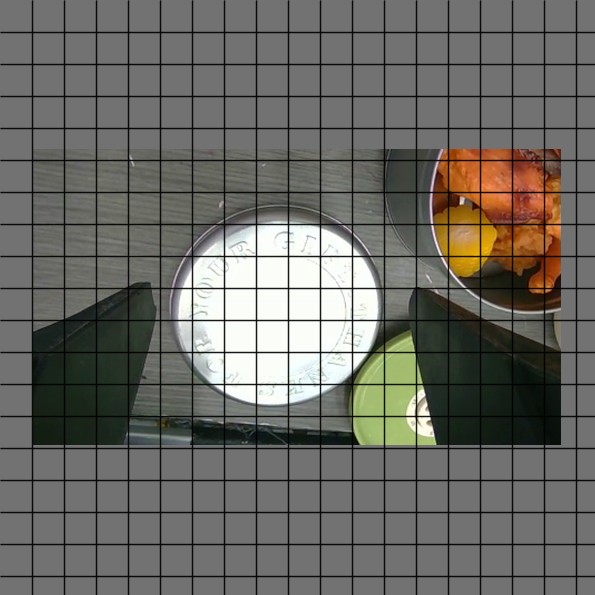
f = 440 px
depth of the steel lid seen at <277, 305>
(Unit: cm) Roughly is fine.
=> 27
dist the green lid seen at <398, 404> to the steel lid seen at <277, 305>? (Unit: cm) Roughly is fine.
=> 12
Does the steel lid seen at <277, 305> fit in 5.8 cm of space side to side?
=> Nope.
